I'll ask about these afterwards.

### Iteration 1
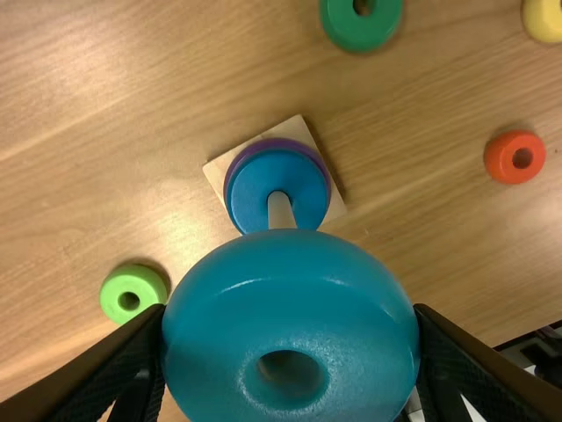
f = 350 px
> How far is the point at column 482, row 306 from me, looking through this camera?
0.321m
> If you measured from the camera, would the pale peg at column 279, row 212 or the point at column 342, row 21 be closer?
the pale peg at column 279, row 212
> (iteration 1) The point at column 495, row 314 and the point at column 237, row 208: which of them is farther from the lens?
the point at column 495, row 314

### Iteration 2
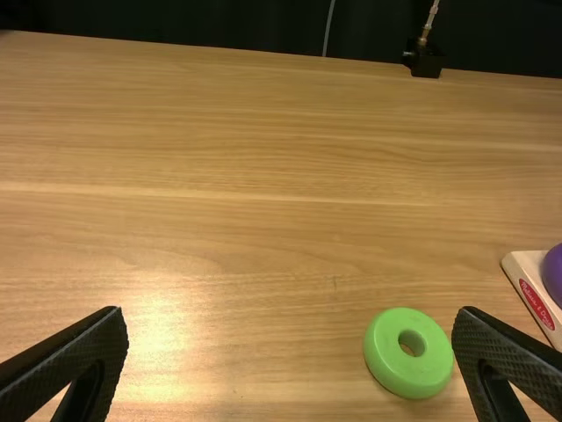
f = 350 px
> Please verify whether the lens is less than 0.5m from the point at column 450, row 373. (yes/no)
yes

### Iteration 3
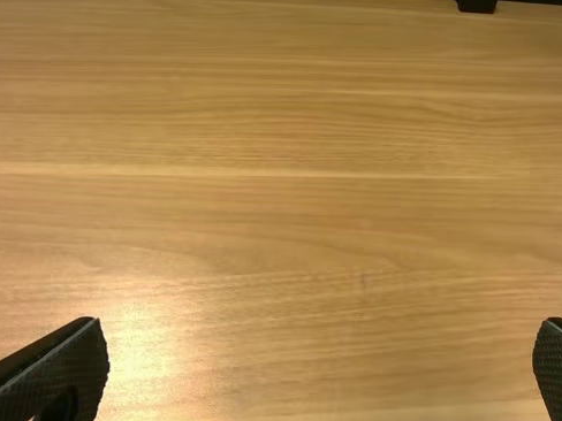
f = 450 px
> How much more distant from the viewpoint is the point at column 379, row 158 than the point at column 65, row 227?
0.058m
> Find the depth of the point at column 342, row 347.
0.224m
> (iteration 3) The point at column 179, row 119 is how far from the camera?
0.345m
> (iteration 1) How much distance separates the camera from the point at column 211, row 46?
0.252m
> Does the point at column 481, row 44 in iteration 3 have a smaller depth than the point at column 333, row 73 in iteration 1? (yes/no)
no
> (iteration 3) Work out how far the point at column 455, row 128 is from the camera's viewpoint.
0.358m
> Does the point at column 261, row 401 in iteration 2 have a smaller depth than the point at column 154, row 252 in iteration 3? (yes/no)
yes
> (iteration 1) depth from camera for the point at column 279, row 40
0.253m
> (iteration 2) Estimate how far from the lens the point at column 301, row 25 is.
0.546m
